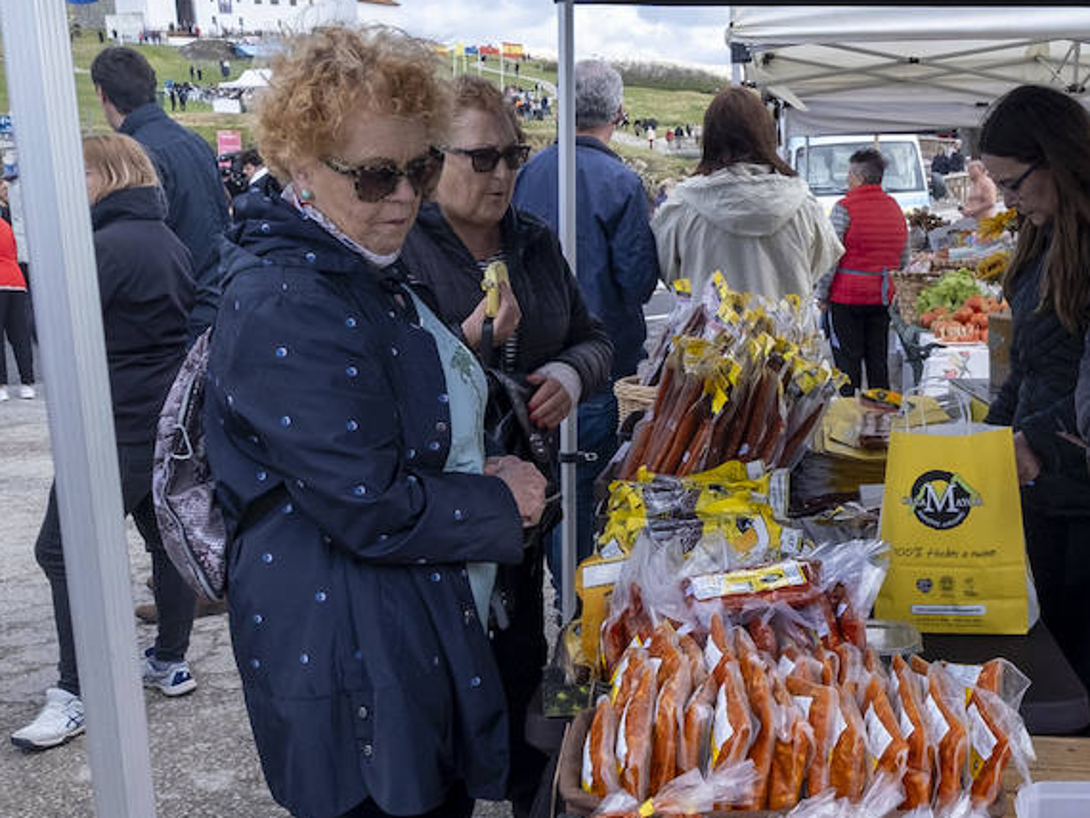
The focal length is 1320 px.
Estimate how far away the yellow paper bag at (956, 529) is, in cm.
238.7
